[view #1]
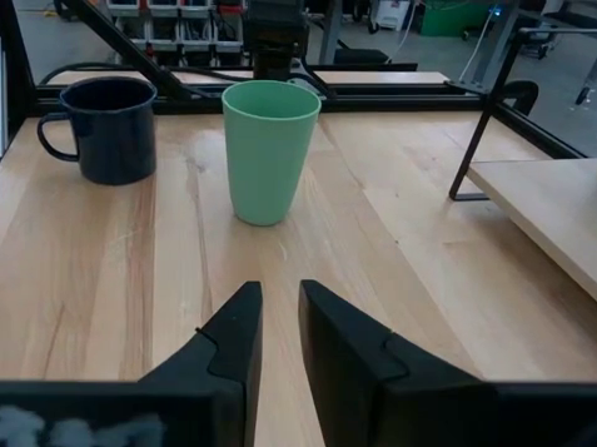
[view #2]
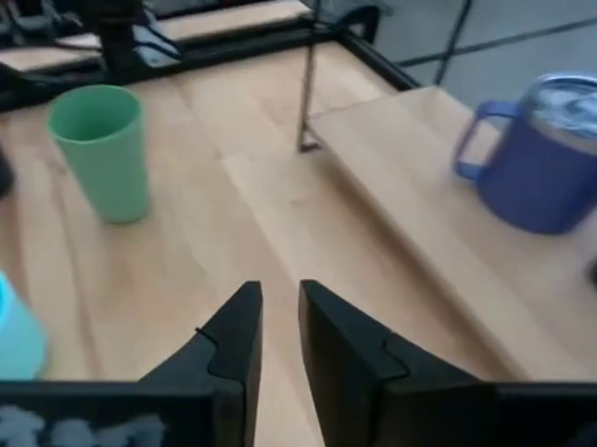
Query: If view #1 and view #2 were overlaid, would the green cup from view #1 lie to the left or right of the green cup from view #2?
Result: right
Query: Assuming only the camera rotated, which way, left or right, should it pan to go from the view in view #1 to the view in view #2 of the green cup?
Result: right
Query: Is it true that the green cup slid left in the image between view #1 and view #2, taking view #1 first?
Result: yes
